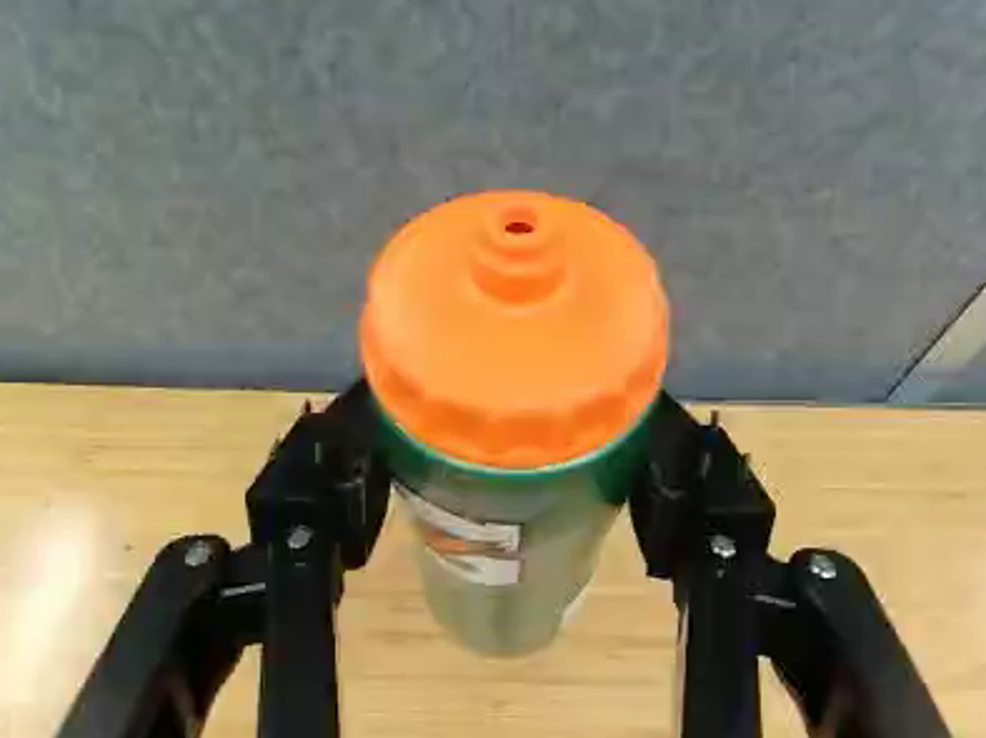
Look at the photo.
Is the orange cap small enough across to fit a 5 in opening? Yes or no?
Yes.
